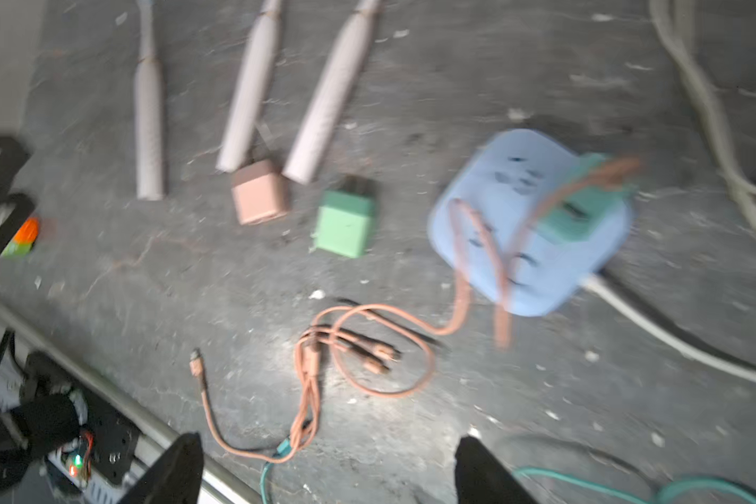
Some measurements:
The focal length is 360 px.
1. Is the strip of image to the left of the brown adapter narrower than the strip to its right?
Yes.
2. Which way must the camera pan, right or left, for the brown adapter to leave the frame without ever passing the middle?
Right.
